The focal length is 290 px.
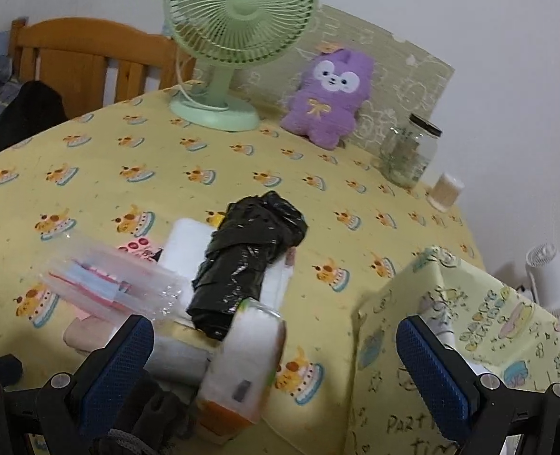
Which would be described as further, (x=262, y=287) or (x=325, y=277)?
(x=325, y=277)

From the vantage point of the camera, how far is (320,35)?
1.743 ft

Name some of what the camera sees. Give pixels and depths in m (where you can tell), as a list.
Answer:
- tissue pack [243, 370]: 0.104 m
- dark drawstring pouch [143, 437]
- black bag roll [246, 261]: 0.156 m
- counter [86, 175]: 0.262 m
- printed bag [467, 361]
- clear pouch [110, 285]

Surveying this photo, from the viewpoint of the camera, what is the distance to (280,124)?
0.568 m

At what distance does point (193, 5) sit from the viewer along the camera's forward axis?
29.7 centimetres

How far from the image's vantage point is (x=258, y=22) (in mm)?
330

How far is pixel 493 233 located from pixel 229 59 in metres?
0.748

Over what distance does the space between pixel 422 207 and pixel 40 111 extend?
951 millimetres

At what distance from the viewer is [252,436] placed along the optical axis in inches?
5.51

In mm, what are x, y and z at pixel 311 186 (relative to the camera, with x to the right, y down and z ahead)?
(45, -57, 406)

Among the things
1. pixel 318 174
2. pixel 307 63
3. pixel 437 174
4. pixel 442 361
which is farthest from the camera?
pixel 437 174

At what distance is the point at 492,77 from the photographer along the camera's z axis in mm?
462

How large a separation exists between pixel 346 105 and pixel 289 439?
0.530 metres

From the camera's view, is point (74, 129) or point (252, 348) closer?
point (252, 348)

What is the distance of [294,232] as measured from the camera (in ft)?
0.640

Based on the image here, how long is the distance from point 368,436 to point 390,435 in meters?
0.022

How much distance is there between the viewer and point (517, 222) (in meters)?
0.603

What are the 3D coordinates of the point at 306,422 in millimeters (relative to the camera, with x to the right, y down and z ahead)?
(18, 124, 157)
